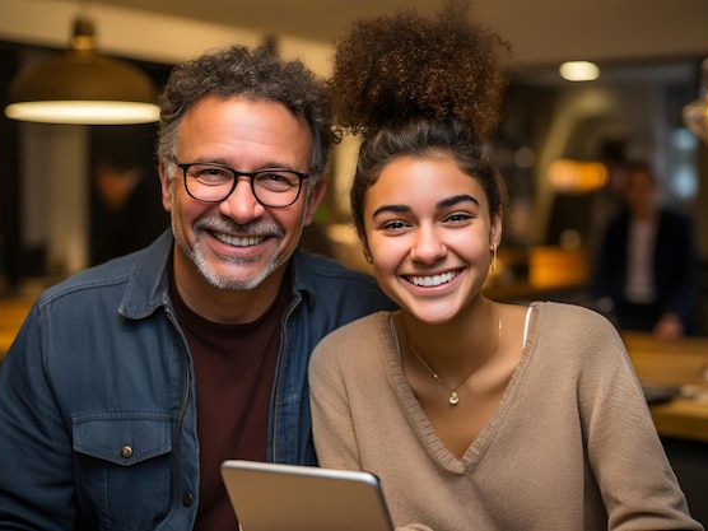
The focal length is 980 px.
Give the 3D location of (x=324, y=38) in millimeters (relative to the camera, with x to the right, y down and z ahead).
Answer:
(-215, -1629, 7073)

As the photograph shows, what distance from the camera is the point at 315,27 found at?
656 centimetres

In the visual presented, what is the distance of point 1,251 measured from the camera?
25.0ft

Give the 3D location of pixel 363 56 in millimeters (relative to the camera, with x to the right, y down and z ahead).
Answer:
(17, -377, 1777)

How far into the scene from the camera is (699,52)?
6554 millimetres

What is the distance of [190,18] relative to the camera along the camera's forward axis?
6247 millimetres

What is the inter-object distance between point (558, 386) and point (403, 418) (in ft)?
0.93

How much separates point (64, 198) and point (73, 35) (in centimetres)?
441

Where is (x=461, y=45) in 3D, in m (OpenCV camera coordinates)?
(0.19, -0.39, 1.75)

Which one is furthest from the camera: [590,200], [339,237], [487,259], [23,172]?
[590,200]

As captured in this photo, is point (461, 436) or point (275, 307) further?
point (275, 307)

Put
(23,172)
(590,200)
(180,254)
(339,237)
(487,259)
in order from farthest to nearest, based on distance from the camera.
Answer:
1. (590,200)
2. (23,172)
3. (339,237)
4. (180,254)
5. (487,259)

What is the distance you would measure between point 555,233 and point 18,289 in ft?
18.4

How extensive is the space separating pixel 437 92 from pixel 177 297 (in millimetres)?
685

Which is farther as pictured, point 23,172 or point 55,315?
point 23,172

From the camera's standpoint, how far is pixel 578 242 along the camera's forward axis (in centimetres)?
996

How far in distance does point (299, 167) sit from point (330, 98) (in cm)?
15

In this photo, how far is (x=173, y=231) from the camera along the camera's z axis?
1950 millimetres

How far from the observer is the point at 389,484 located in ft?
5.70

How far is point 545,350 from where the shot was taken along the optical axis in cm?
169

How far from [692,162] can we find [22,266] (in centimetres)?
651

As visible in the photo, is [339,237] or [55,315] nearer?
[55,315]

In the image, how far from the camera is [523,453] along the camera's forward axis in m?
1.66
